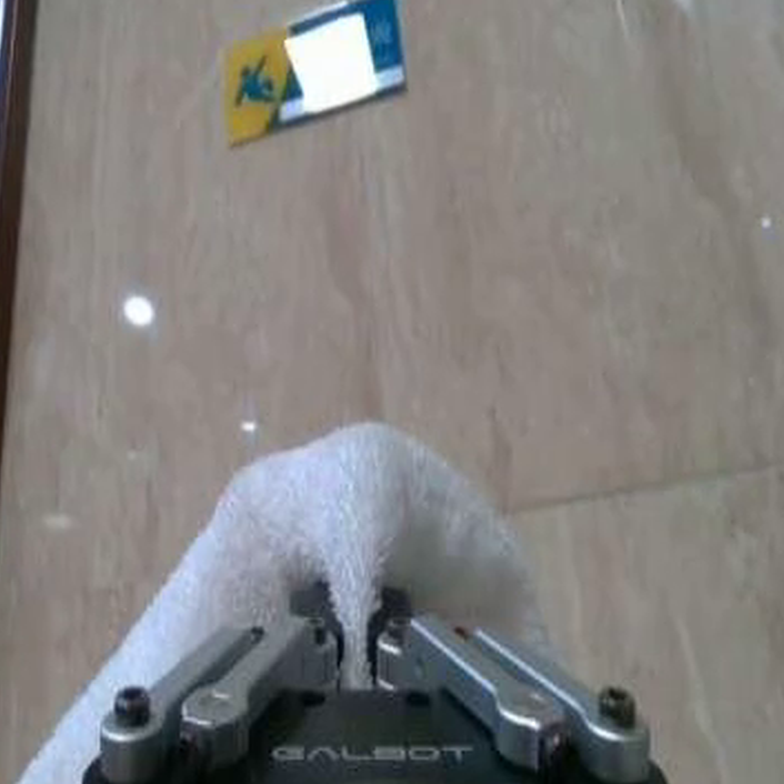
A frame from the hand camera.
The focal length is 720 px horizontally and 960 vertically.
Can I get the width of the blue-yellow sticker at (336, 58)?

5.9 centimetres

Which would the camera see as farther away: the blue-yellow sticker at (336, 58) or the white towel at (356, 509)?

the blue-yellow sticker

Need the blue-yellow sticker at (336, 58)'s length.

12.1 centimetres

